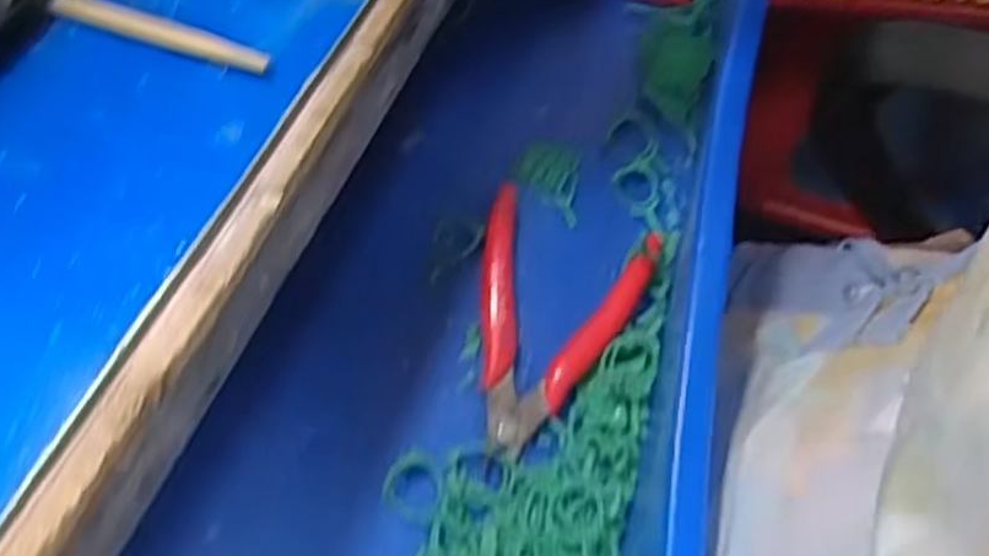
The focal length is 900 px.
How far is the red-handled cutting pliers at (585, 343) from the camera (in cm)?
38.3
